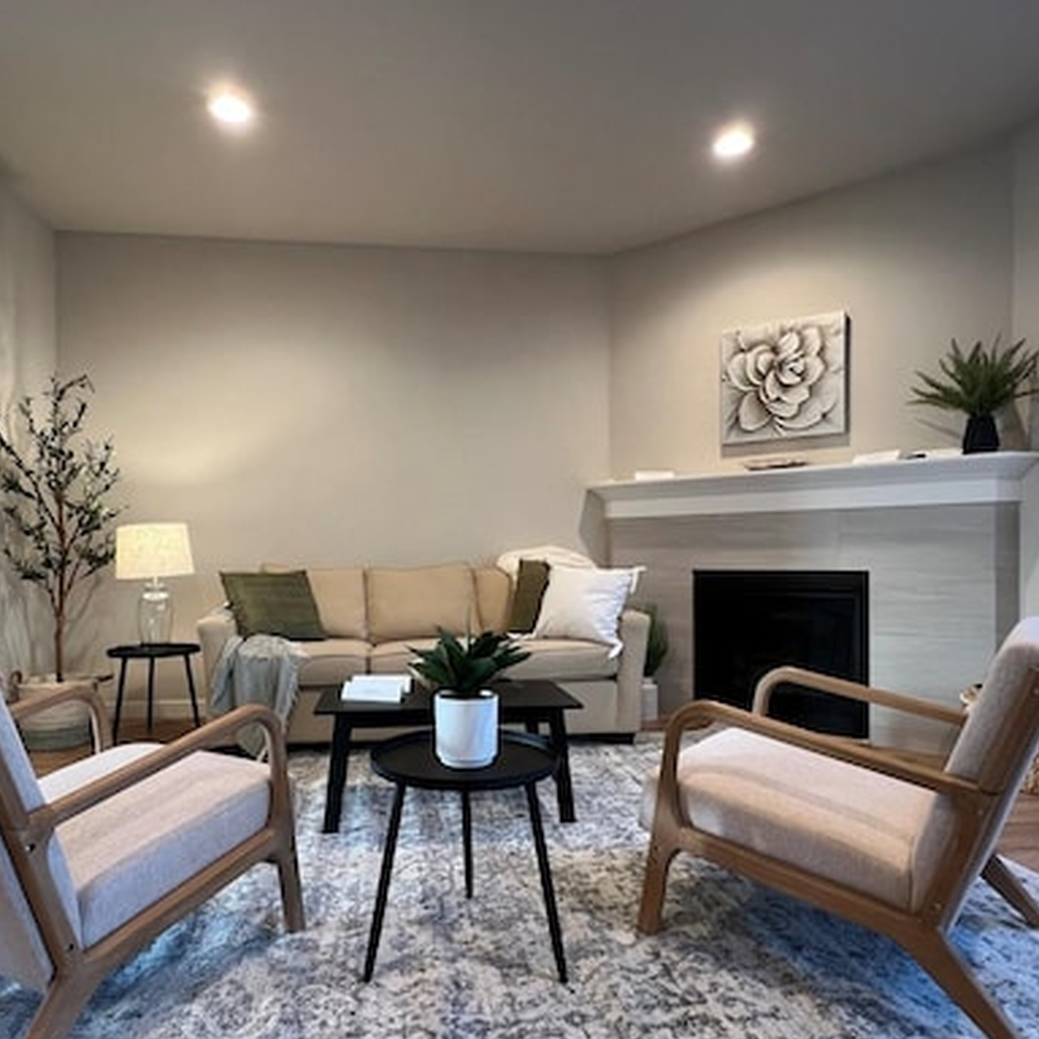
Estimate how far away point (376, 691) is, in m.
2.79
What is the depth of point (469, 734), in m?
1.92
